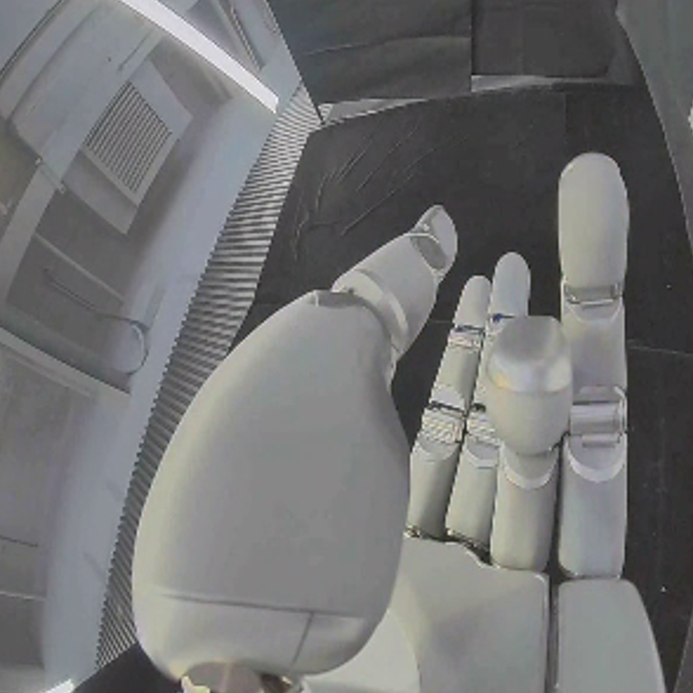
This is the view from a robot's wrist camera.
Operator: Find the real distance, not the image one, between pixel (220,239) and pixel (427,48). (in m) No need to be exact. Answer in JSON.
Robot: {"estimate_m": 1.2}
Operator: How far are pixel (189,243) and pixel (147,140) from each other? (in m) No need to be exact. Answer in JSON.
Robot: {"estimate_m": 0.7}
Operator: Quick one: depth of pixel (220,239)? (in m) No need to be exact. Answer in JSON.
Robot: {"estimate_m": 1.5}
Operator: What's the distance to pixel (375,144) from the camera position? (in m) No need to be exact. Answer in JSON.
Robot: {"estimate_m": 1.2}
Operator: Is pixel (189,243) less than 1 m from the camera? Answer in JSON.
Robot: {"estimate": false}
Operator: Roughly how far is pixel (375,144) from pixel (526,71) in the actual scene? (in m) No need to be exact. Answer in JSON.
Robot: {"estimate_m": 0.7}
